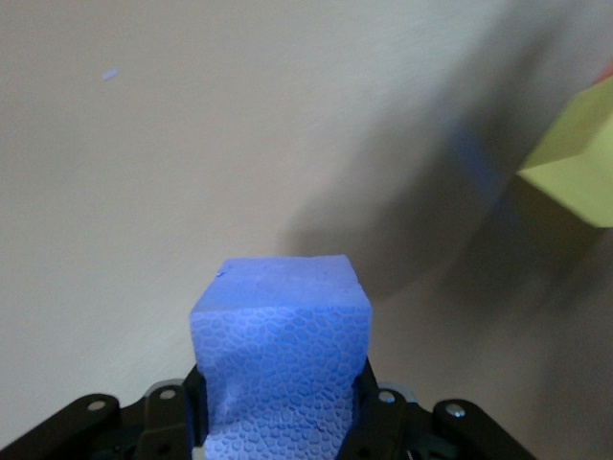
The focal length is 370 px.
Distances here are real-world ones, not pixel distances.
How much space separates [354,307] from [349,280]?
23mm

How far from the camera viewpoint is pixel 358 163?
238 mm

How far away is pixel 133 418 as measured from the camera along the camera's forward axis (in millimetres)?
109

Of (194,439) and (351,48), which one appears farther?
(351,48)

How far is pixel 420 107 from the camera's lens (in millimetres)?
237

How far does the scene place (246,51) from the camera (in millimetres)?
238

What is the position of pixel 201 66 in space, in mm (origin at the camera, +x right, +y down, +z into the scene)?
(-70, -108, 239)

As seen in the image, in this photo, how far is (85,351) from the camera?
0.804ft

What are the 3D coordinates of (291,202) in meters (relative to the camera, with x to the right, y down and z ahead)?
(-0.012, -0.020, 0.240)

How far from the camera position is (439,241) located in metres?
0.238

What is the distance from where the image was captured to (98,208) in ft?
0.796

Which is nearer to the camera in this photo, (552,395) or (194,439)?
(194,439)

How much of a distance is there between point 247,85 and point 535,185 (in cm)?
19.6

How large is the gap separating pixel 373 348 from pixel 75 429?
0.587 feet

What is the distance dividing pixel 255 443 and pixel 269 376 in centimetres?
2.6

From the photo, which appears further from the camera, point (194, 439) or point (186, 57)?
point (186, 57)

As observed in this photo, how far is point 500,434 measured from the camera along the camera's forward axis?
9.7cm
